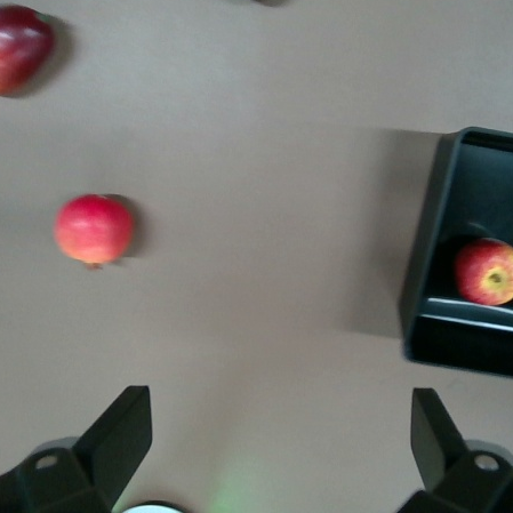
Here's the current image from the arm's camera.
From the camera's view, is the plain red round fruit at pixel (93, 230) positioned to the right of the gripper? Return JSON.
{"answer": false}
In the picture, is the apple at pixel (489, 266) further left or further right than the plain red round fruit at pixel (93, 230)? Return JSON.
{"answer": "right"}
